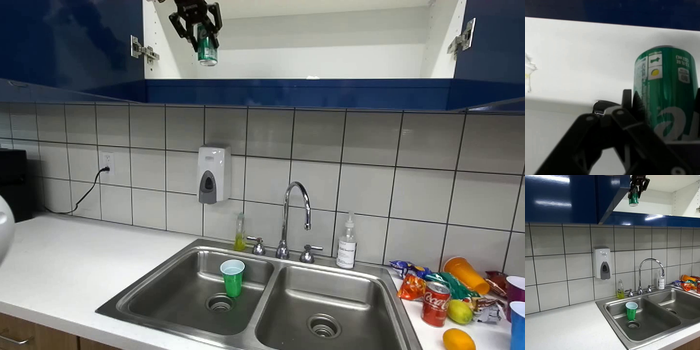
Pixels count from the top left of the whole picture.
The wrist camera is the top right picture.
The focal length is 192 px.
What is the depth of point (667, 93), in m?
0.141
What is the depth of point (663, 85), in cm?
14.4
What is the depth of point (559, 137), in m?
0.462
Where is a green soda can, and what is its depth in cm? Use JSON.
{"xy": [669, 72], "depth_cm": 14.8}
